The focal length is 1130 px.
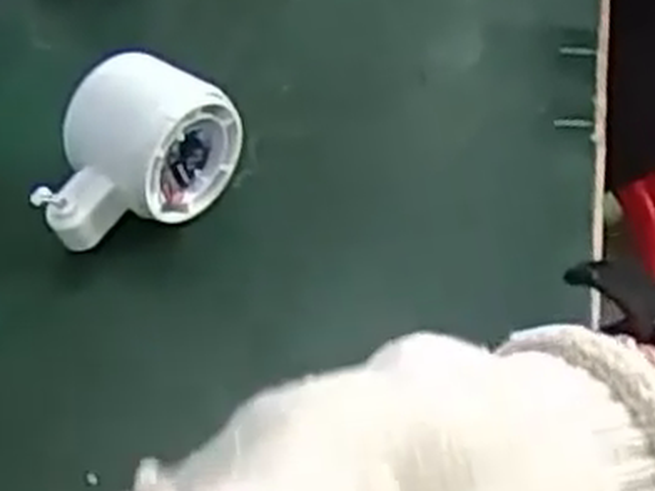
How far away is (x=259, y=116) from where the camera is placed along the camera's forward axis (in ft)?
1.659

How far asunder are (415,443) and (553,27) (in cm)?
36.2

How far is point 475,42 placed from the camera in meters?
0.550

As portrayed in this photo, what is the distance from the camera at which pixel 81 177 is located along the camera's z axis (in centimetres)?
44.5

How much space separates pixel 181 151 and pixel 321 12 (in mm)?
160

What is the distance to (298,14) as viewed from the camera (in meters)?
0.565

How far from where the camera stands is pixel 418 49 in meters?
0.545

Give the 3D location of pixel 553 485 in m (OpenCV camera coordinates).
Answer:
(0.046, 0.049, 0.240)

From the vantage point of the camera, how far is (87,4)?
1.945 feet

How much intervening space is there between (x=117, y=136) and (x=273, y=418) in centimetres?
21.6

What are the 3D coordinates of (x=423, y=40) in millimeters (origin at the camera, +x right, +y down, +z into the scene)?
(47, -101, 549)

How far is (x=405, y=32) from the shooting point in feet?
1.818

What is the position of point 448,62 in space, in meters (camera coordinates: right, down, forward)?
(0.058, -0.088, 0.541)

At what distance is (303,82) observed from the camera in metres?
0.533

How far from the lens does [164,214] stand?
18.01 inches

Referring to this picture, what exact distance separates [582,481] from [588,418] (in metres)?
0.018
